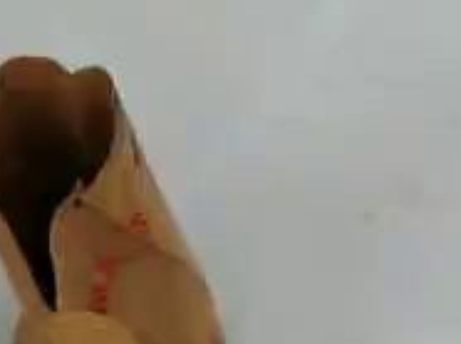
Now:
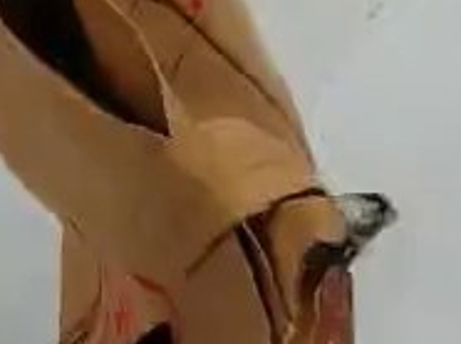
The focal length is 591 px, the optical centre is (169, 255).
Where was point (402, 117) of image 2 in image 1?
[431, 3]
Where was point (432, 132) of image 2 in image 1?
out of view
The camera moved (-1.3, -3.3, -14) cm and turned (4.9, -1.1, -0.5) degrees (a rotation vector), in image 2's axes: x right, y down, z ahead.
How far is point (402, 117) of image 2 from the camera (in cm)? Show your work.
Same point in image 1: (431, 3)
Lens distortion: small
Corrected for the turn = (431, 3) rotated by (-4.9, 1.1, 0.5) degrees = (438, 61)
Shift in y = 61 - 117 = -56 px
Pixels from centre = 61 - 255 = -194 px
Depth = (focal length · move down - pixels from centre · move ahead) / shift = (591 · (-3.3) - (-194) · (-14)) / (-56) = (-1950.3 - 2716) / (-56) = -4666.3 / (-56) = 83.3 cm
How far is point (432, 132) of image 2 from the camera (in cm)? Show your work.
Same point in image 1: out of view, so can't triangulate
Depth ≈ 82.4 cm
